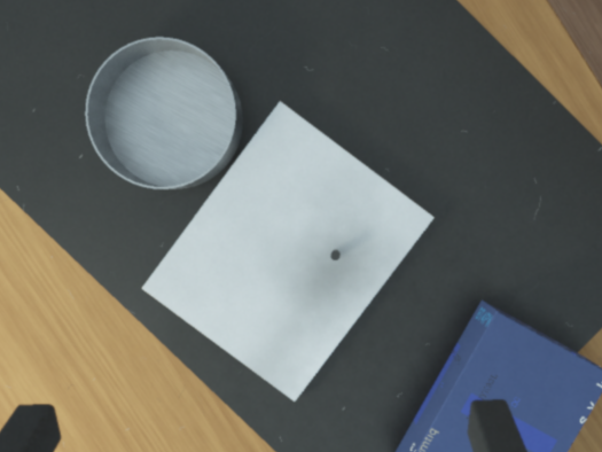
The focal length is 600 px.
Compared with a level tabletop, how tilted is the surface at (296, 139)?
0°

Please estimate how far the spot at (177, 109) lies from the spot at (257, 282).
13.2 centimeters

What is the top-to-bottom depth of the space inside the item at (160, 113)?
2.7 centimeters

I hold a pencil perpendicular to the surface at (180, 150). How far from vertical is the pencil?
0°

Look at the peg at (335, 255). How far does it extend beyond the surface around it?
1.4 centimeters

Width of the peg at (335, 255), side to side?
0.6 centimeters

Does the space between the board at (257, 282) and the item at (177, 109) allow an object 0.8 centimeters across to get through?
No

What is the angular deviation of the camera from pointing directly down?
5°

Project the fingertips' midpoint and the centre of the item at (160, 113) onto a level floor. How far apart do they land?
14.7 centimeters

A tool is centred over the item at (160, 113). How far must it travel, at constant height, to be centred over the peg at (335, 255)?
14.6 centimeters

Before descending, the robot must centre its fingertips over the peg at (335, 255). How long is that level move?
1.6 centimeters

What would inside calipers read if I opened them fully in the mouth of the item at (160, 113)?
9.5 centimeters

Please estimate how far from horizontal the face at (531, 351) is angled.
0°

